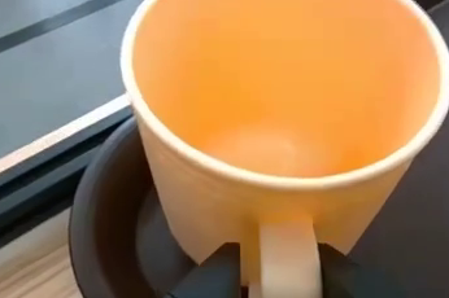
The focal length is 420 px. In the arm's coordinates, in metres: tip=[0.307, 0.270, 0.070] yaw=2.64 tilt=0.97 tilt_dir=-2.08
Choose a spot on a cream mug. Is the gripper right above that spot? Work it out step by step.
Cream mug: at (287, 73)
Going straight down, the gripper lands at: (281, 266)
Offset right in the picture ≈ 0.006 m
Offset up in the picture ≈ 0.080 m
Picture right, in the arm's axes = (cos(yaw), sin(yaw)) = (cos(2.64), sin(2.64)) = (-0.877, 0.481)
Picture up, in the arm's axes = (-sin(yaw), cos(yaw)) = (-0.481, -0.877)
Move = offset right * picture right + offset up * picture up = 0.006 * (-0.877, 0.481) + 0.080 * (-0.481, -0.877) = (-0.044, -0.067) m
Target = tip + move = (0.307, 0.270) + (-0.044, -0.067) = (0.263, 0.203) m
Distance to move = sqrt((-0.044)^2 + (-0.067)^2) = 0.080 m
Lined up (within 0.02 m)? 0.080 >= 0.02, so no
